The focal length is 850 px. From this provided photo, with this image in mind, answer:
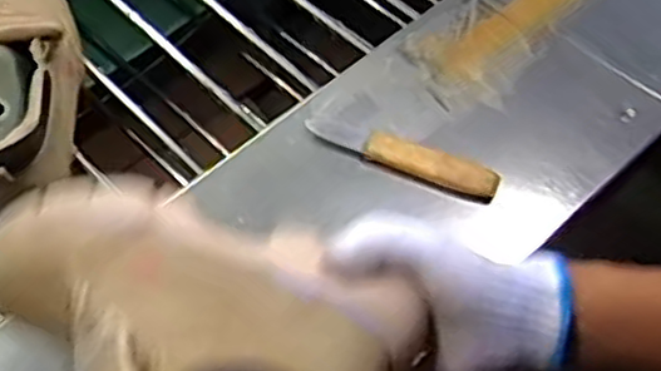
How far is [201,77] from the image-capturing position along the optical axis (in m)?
0.807

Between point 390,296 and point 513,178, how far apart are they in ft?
0.833

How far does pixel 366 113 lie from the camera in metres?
0.734

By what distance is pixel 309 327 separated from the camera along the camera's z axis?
44.8cm

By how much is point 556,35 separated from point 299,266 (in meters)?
0.419

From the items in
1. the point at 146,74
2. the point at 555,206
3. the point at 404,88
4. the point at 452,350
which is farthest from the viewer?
the point at 146,74

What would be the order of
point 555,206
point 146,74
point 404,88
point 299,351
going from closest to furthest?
point 299,351 → point 555,206 → point 404,88 → point 146,74

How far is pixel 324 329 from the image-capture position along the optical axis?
0.451 metres

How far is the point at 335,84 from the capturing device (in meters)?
0.750

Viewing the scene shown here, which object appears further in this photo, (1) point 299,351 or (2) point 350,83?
(2) point 350,83

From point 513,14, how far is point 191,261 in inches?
17.86

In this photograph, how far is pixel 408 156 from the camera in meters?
0.695

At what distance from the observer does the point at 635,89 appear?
0.756m

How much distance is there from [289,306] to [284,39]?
856 millimetres

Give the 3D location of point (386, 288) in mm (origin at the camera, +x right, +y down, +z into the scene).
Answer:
(31, 56, 469)

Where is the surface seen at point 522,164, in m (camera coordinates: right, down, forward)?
(0.157, -0.017, 0.707)

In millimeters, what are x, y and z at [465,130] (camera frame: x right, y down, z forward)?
(113, -46, 719)

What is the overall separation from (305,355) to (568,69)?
0.442 meters

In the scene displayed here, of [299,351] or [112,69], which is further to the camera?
[112,69]

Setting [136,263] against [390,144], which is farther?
[390,144]

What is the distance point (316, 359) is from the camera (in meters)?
0.438

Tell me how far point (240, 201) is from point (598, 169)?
0.959 feet

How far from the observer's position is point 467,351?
1.621ft
